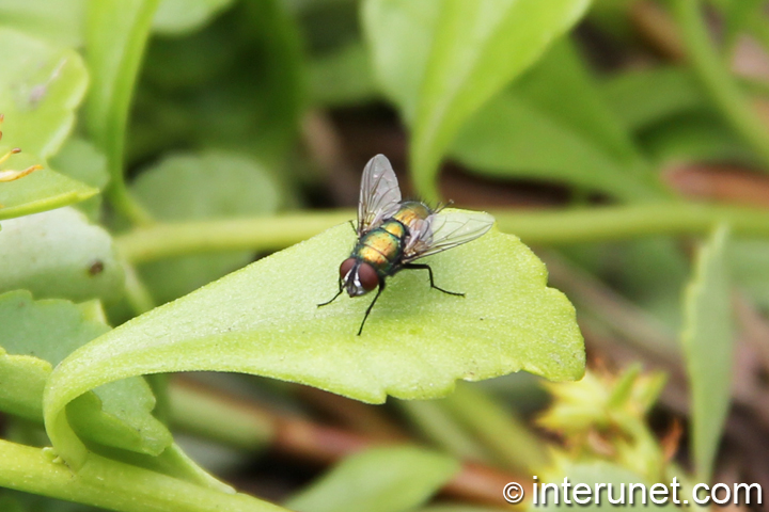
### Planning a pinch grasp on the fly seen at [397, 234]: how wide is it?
9 millimeters

